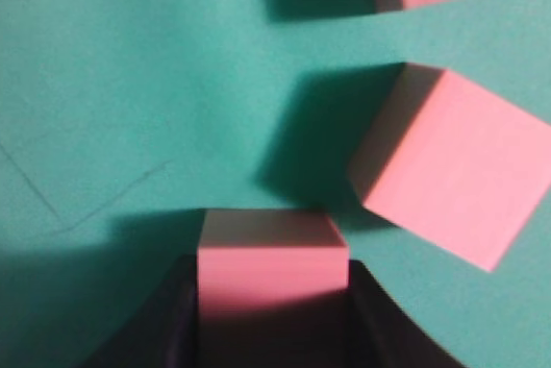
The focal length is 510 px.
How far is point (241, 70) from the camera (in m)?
0.123
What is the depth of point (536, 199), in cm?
9.8
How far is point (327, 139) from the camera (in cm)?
12.7
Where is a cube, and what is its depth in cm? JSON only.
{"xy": [453, 163], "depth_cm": 9.7}
